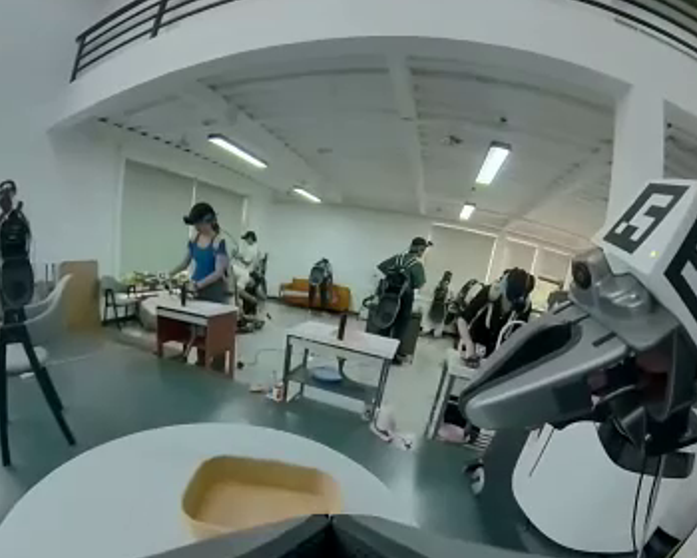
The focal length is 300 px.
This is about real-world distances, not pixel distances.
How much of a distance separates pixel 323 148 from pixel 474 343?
366.6 cm

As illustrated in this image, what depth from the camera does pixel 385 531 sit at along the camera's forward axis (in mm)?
72

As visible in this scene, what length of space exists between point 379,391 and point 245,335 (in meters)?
3.021

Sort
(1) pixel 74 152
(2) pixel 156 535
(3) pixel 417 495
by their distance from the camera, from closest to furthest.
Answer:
(2) pixel 156 535, (3) pixel 417 495, (1) pixel 74 152

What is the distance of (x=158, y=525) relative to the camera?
8.36 inches

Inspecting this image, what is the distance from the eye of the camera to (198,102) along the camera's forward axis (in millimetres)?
3082

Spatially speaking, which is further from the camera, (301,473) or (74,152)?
(74,152)

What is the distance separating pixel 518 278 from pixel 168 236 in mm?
5341

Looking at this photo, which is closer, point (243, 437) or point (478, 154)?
point (243, 437)

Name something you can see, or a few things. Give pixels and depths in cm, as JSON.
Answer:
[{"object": "container", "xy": [255, 495], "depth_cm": 28.9}, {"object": "point", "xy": [331, 527], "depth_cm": 7.8}]

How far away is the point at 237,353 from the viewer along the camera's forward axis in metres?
3.492

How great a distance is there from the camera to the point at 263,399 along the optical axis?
1.905m

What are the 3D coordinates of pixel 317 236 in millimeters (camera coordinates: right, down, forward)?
(-538, -770, 5475)

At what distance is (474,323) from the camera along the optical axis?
83.98 inches

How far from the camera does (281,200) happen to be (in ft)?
18.405

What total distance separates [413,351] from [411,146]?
2.664m

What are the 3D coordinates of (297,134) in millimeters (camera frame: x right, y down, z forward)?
(-655, -2000, 4135)

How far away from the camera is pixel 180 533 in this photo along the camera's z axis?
8.30 inches
